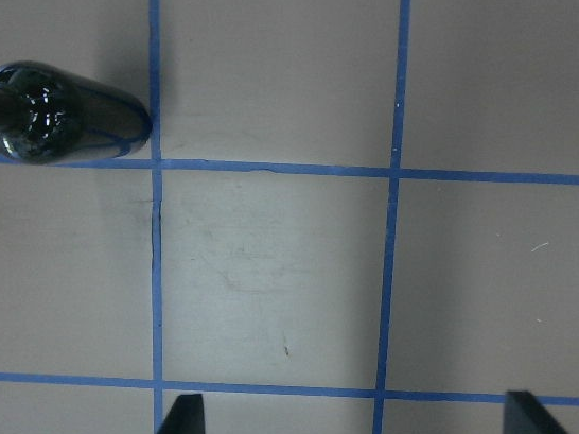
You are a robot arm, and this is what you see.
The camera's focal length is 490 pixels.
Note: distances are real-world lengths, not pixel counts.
The distance of the spot at column 54, row 205 from the spot at column 565, row 416 is about 23.1 in.
The spot at column 93, row 90 and the spot at column 357, row 74 differ in depth, and the closer of them is the spot at column 93, row 90.
The spot at column 555, row 70 sits 18.4 in from the camera.
The scene depth at the spot at column 565, row 416 is 20.3 in.
